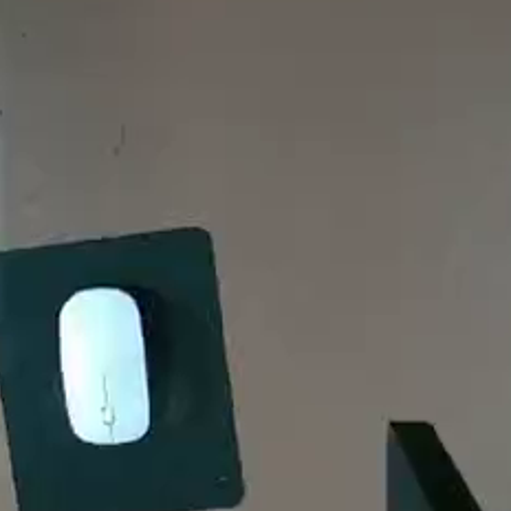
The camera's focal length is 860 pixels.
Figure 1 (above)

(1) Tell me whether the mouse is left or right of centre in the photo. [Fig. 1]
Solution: Left.
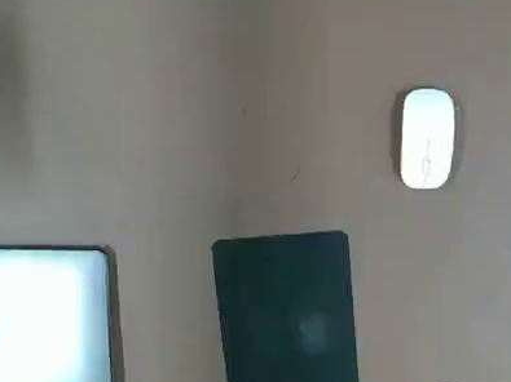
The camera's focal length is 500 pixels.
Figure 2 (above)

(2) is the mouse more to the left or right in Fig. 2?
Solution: Right.
